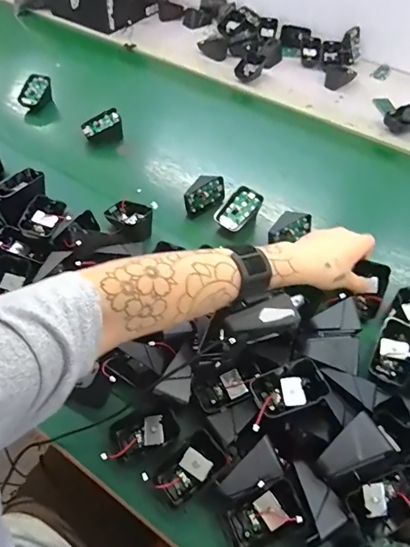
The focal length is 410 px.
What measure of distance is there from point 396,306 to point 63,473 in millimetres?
479

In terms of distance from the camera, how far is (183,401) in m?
0.41

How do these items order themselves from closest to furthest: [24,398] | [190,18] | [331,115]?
[24,398]
[331,115]
[190,18]

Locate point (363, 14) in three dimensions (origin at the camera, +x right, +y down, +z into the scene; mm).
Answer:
(338, -552, 899)

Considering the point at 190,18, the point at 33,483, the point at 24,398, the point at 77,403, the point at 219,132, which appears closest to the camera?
the point at 24,398

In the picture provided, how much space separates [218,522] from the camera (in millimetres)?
369

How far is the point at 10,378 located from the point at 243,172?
0.75 meters

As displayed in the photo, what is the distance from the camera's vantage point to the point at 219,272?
0.36 metres

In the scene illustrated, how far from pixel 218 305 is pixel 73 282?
0.14 meters

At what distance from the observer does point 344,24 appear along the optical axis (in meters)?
0.92

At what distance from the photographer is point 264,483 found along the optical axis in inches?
14.08

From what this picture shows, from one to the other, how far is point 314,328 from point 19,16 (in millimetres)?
1136

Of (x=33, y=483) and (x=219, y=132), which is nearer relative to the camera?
(x=33, y=483)

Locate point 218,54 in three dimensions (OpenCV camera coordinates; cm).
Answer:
(3.0, -48.8, 93.1)

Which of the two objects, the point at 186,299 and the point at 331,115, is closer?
the point at 186,299

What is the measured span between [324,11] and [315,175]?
39.8cm

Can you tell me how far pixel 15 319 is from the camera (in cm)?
24.7

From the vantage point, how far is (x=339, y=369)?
418mm

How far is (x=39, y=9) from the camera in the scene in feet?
3.45

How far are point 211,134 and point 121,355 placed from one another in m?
0.63

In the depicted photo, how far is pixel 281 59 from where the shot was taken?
93.0cm

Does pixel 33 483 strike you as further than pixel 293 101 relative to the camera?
No

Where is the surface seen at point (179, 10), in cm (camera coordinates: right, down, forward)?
(-6.5, -67.2, 107.2)
